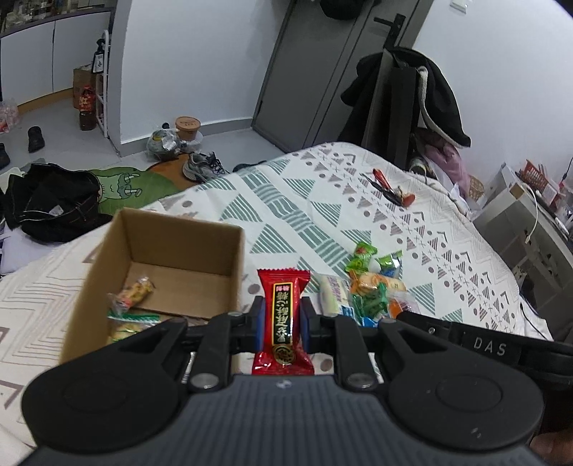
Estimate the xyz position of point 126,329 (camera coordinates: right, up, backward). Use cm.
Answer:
(-17.1, -9.9, -24.3)

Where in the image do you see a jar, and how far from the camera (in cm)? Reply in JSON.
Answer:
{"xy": [186, 128], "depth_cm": 120.0}

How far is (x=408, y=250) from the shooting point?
20.44 inches

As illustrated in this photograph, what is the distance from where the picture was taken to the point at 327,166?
0.64 meters

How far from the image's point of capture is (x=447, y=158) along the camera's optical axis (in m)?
0.78

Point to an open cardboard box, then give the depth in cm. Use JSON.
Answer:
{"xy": [222, 258], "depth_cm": 32.9}

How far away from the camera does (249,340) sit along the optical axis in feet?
0.32

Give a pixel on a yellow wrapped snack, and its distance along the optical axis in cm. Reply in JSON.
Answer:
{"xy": [134, 292], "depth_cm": 26.9}

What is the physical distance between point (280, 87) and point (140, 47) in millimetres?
905

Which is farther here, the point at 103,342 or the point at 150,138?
the point at 150,138

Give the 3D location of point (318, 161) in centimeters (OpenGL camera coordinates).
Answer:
(8.8, 19.2, -64.5)

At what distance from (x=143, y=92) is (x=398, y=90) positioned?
3.648 feet

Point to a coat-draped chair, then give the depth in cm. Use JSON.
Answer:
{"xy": [412, 108], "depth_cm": 68.2}

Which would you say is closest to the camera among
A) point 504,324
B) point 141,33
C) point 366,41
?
point 504,324

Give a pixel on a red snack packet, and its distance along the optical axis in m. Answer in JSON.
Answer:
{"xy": [283, 323], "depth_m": 0.133}

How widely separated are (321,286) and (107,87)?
1422 mm

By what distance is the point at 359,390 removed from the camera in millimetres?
56

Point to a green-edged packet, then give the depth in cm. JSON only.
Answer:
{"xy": [134, 317], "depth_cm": 25.5}

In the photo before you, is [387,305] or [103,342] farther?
[387,305]

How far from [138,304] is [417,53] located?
3.463ft

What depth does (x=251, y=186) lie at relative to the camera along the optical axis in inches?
20.11

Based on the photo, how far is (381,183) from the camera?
67.1cm

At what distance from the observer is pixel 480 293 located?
48.2 cm
